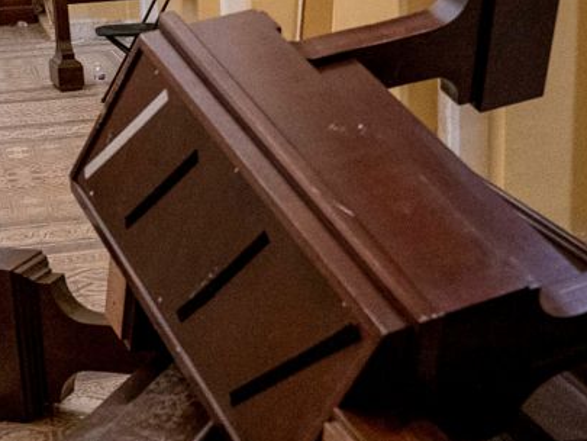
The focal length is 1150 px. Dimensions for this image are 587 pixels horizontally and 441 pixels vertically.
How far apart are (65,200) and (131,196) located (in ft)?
9.55

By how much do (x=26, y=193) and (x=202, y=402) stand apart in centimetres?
334

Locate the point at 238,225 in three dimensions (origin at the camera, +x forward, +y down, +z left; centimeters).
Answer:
(170, 1, 8)

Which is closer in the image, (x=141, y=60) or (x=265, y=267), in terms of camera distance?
(x=265, y=267)

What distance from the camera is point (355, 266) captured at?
148 cm

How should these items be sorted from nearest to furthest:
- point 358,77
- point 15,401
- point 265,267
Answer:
point 265,267 → point 358,77 → point 15,401

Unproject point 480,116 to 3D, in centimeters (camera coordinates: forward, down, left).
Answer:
(351, -31, -57)

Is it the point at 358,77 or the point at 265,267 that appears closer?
the point at 265,267

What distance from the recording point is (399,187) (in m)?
1.64

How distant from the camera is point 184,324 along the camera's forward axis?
1777 mm

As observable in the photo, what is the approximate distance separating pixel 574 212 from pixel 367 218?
7.00ft

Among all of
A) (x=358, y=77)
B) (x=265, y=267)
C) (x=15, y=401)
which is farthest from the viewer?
(x=15, y=401)

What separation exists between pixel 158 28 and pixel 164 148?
0.29 metres

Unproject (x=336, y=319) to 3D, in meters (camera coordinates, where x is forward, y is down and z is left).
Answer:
(1.46, 0.13, -0.05)

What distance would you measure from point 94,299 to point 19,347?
34.5 inches

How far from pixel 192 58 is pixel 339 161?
41 centimetres

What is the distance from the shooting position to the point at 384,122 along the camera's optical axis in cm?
181

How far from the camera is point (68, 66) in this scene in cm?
740

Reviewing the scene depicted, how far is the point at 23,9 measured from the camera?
11.1 m

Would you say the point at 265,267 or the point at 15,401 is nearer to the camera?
the point at 265,267

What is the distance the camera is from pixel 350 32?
2.06 m

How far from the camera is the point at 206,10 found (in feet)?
22.9

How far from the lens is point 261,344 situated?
5.25 feet
